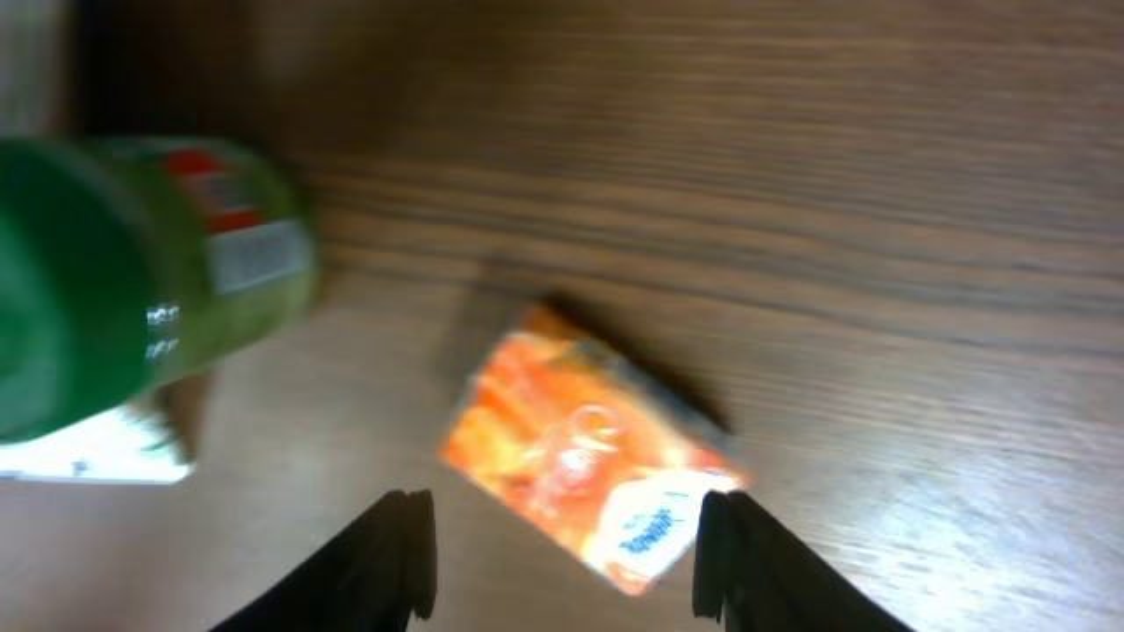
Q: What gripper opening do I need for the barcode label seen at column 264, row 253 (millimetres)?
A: 15
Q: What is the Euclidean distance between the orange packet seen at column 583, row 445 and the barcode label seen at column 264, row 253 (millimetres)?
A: 104
